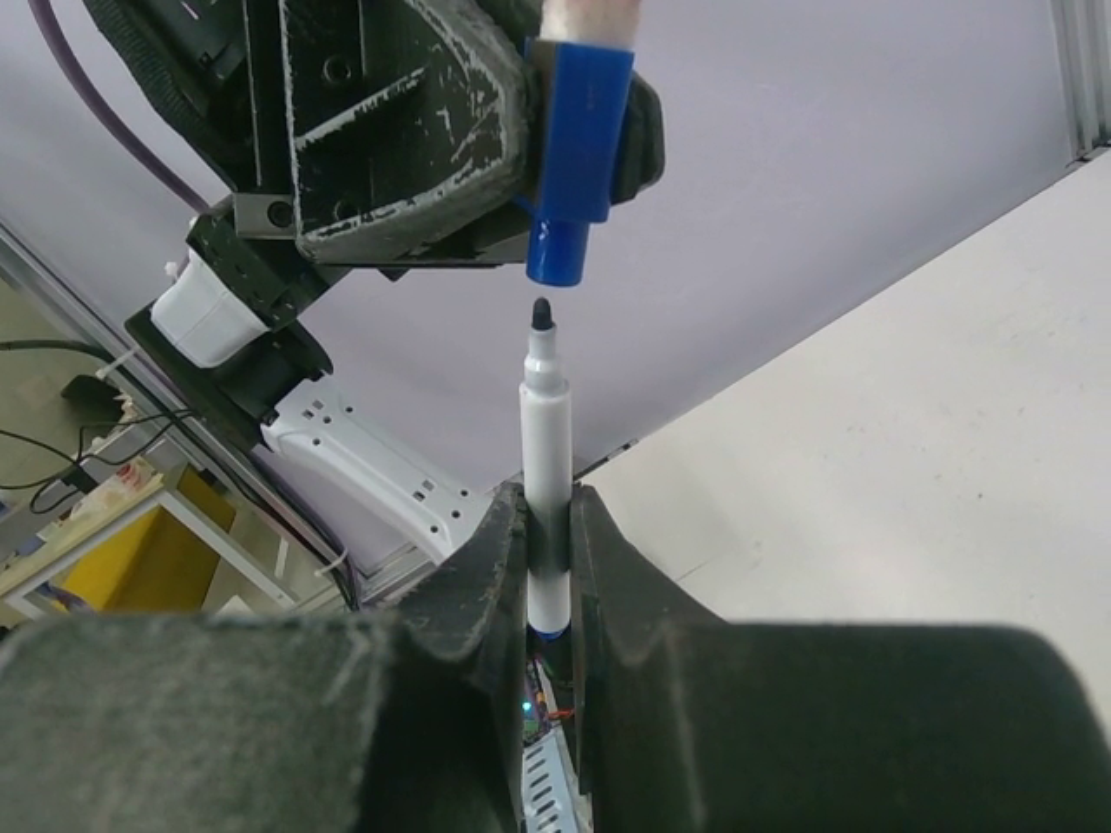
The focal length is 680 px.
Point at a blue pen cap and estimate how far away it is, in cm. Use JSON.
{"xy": [587, 78], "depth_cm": 8.9}
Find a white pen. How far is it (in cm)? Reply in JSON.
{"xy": [545, 391], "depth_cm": 12.3}
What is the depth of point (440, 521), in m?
0.465
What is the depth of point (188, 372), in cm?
46.3
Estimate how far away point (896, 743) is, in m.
0.031
